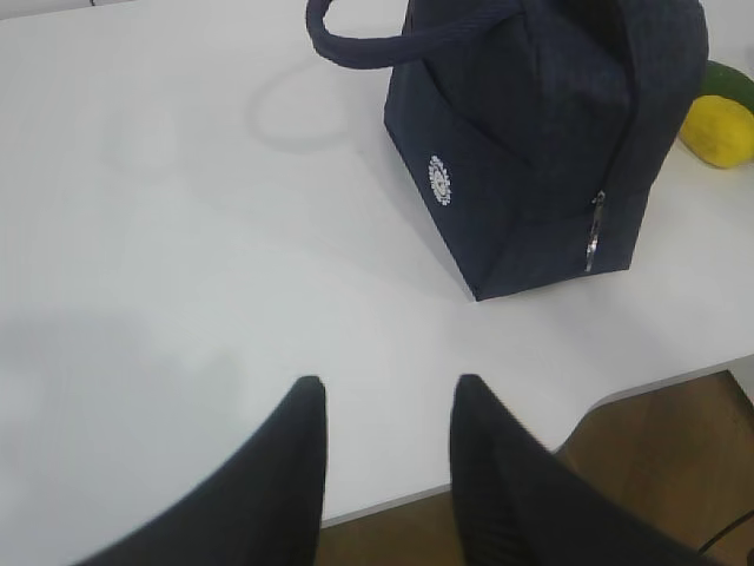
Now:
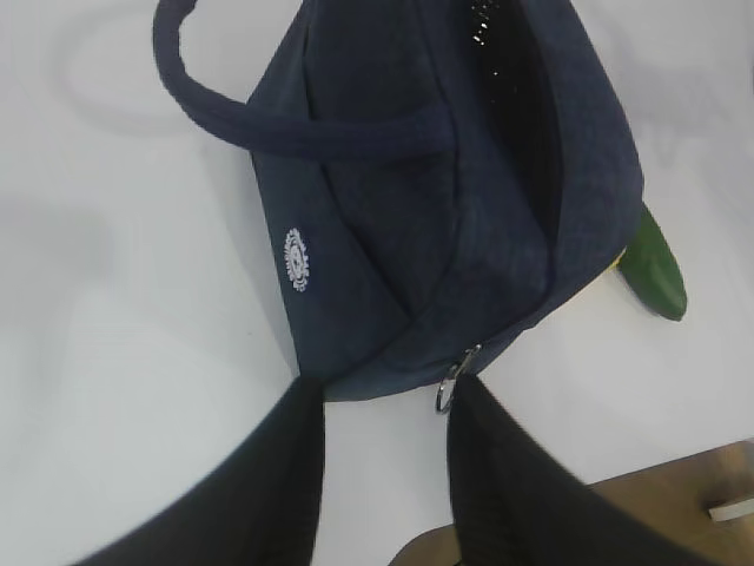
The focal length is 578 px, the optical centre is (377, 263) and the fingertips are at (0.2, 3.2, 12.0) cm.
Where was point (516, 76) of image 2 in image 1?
out of view
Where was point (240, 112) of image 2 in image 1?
[365, 45]
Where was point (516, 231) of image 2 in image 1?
[591, 61]
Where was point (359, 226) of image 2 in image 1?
[477, 119]
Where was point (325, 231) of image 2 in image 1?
[453, 138]
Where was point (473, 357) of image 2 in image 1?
[603, 209]
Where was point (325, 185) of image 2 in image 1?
[444, 100]
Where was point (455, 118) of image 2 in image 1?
out of view
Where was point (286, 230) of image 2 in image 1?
[428, 162]
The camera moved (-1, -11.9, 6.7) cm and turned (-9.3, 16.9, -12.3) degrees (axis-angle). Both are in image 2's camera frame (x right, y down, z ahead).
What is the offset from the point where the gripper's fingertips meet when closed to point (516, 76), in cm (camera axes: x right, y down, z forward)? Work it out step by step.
Same point in image 1: out of view, so can't triangulate
Depth ≈ 24.9 cm
Right of the camera = (x - centre x) · depth / focal length = (516 - 377) · 24.9 / 578 = 6.0 cm
Down from the camera = (y - centre y) · depth / focal length = (76 - 263) · 24.9 / 578 = -8.1 cm
Offset = (right, down, depth) - fingertips = (6.0, -8.1, 24.9) - (0.2, 3.2, 12.0) = (5.8, -11.3, 12.9) cm
Would closing now pinch that exact spot? no
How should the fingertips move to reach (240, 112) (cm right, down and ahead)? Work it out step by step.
Same point in image 1: (365, 45)
Lens distortion: small
Corrected for the turn = (365, 45) rotated by (9.3, -16.9, 12.3) degrees = (246, -99)
Parallax in y = -99 - 112 = -211 px
Pixels from centre = -99 - 263 = -362 px
Depth = (focal length · move down - pixels from centre · move ahead) / parallax = (578 · (-11.9) - (-362) · 6.7) / (-211) = (-6878.2 - (-2425.4)) / (-211) = -4452.8 / (-211) = 21.1 cm
Right of the camera = (x - centre x) · depth / focal length = (240 - 377) · 21.1 / 578 = -5.0 cm
Down from the camera = (y - centre y) · depth / focal length = (112 - 263) · 21.1 / 578 = -5.5 cm
Offset = (right, down, depth) - fingertips = (-5.0, -5.5, 21.1) - (0.2, 3.2, 12.0) = (-5.2, -8.7, 9.1) cm
Would closing now pinch that exact spot? no
